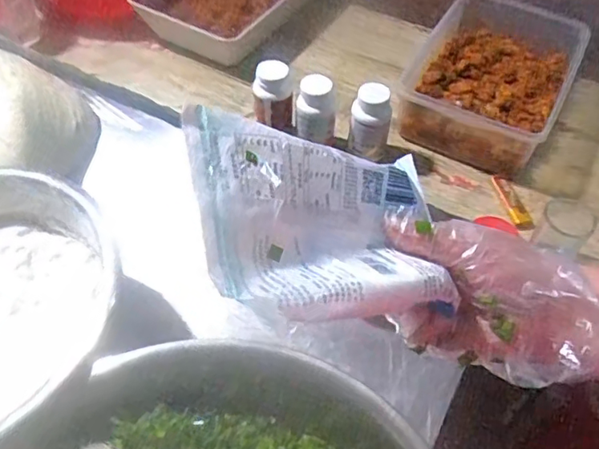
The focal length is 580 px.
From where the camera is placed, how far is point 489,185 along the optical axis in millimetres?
732

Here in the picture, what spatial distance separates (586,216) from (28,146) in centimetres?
65.9

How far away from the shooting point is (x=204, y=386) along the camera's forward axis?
476 mm

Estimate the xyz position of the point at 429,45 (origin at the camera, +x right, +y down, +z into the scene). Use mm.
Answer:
(210, -289, 923)

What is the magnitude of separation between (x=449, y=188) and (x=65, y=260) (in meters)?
0.456

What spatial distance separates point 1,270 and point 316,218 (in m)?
0.399

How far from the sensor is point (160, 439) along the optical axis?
1.490 feet

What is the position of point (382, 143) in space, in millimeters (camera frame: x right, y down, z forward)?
(104, -102, 722)

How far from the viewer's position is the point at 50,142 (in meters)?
0.666

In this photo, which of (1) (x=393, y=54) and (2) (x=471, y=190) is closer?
(2) (x=471, y=190)

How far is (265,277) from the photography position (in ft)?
0.919

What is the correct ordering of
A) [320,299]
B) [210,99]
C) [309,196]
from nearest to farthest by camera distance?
1. [320,299]
2. [309,196]
3. [210,99]

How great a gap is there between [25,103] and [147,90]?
0.718 feet

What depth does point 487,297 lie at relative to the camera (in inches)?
13.52

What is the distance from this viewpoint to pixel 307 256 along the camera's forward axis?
0.306m

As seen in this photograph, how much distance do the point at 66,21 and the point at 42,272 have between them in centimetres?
52.3

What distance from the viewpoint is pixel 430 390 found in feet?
1.749

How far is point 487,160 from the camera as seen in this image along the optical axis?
760mm

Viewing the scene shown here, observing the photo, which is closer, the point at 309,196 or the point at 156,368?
the point at 309,196

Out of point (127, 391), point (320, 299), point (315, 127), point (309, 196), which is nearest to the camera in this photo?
point (320, 299)

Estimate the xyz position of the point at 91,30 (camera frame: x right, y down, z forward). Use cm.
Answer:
(-32.9, -30.8, 93.8)

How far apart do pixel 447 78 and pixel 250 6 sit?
1.054 ft

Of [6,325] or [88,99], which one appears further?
[88,99]
